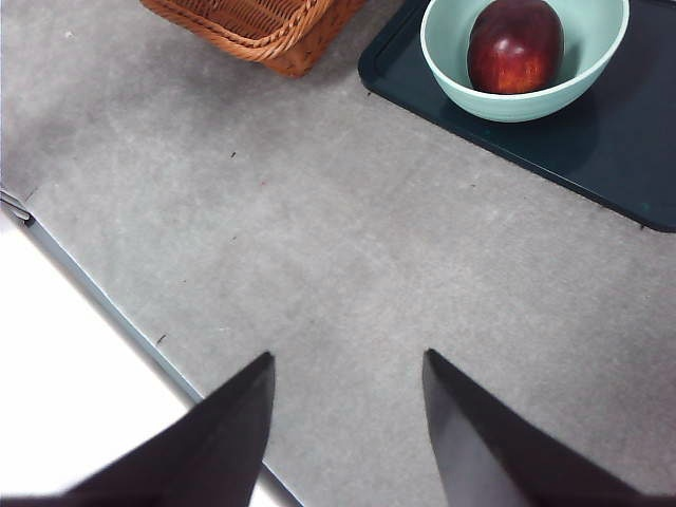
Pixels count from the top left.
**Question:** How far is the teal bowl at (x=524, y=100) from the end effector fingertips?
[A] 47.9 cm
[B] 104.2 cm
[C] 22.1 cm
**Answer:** [C]

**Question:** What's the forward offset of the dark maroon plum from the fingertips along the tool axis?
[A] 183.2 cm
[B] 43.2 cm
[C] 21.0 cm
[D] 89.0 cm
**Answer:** [C]

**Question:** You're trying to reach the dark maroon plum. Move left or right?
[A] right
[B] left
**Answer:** [A]

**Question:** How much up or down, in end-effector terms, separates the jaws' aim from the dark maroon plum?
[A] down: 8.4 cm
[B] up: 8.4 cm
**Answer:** [B]

